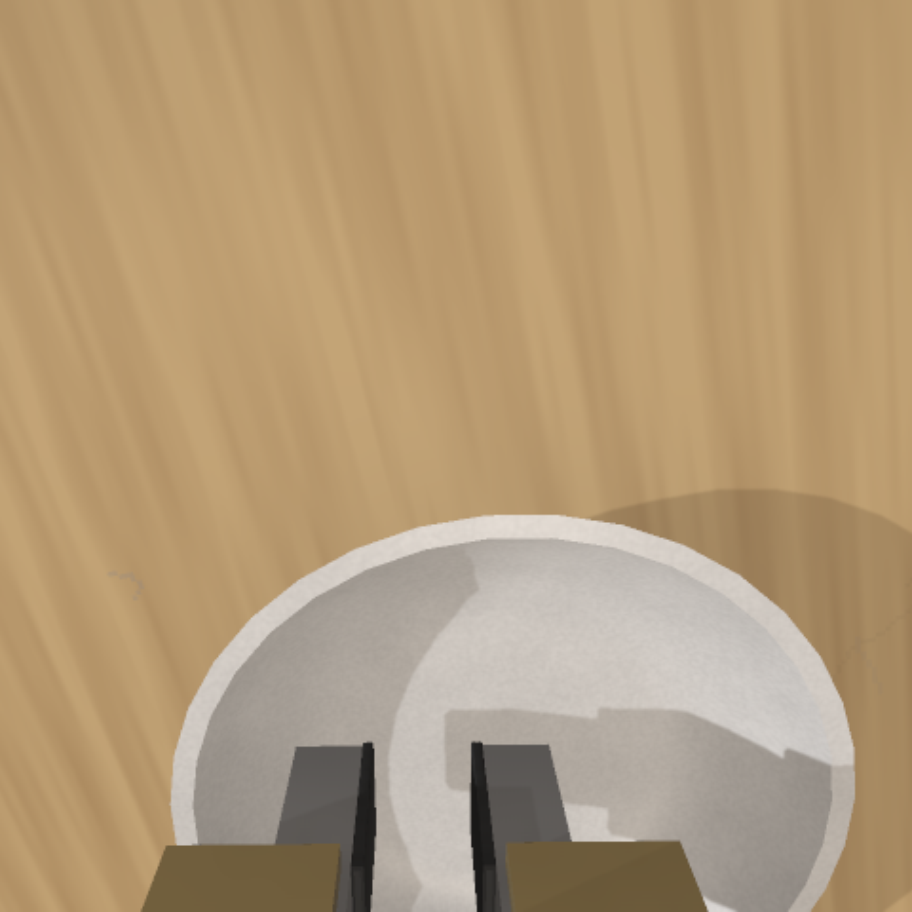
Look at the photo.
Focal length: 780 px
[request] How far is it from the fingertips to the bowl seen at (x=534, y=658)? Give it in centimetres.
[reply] 2.3cm from the fingertips.
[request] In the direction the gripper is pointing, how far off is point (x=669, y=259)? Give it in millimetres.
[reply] About 14mm along the axis.
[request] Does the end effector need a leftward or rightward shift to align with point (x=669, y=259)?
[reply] Right!
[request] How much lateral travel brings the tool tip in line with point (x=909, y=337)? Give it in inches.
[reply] Probably 2.5in right.
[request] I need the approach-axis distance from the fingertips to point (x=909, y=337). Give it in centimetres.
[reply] Still 1.4cm.
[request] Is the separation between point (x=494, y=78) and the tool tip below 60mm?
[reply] no
